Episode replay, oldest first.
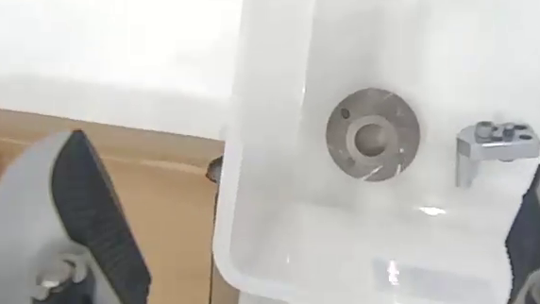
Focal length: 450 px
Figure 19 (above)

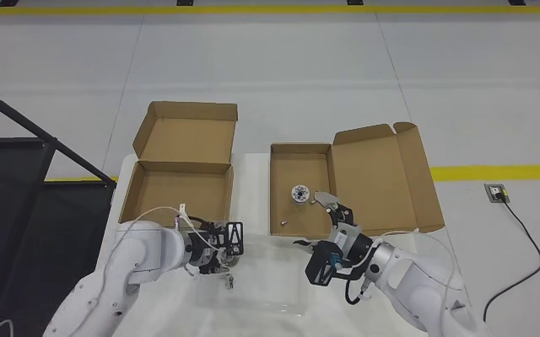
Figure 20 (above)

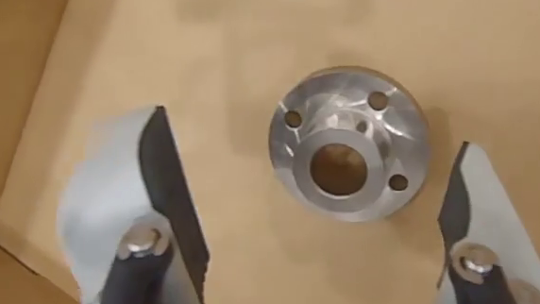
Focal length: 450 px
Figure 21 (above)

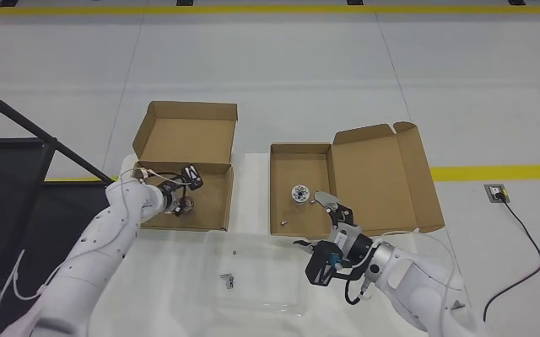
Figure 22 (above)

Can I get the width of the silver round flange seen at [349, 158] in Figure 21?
0.051 meters.
